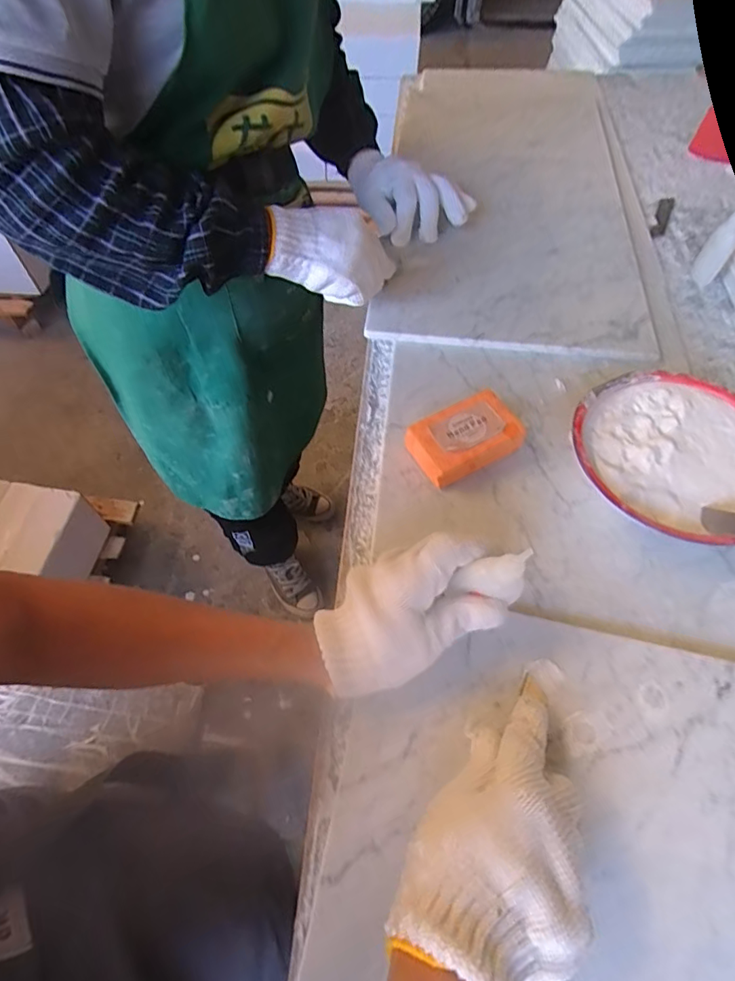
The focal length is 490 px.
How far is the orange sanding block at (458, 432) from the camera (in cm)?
45.0
